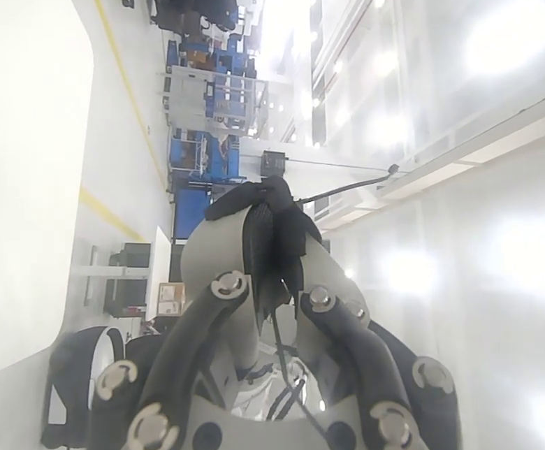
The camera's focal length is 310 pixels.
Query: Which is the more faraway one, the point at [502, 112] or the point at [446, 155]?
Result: The point at [446, 155].
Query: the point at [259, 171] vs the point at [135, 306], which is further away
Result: The point at [259, 171].
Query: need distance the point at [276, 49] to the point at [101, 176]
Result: 17.7 ft.
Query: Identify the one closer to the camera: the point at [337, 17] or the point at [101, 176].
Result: The point at [101, 176].
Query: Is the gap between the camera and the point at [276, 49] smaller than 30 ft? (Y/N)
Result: Y.
